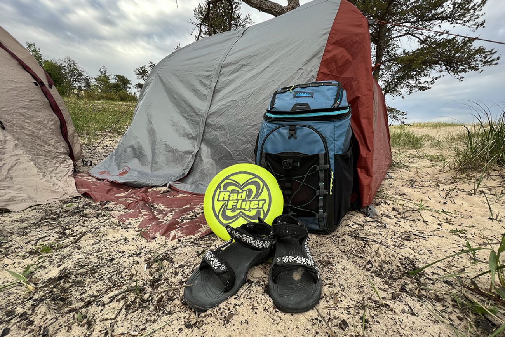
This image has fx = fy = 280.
Measured along its longest side, the blue backpack cooler seen at <310, 152> is about 18.7 inches.
Based on the photo, the length of the mesh side pocket seen at <343, 184> is estimated at 10.4 inches.
In reality, the black sandal seen at <293, 268> is 4.4 inches wide.
The breadth of the yellow frisbee seen at <241, 198> is about 10.2 inches.
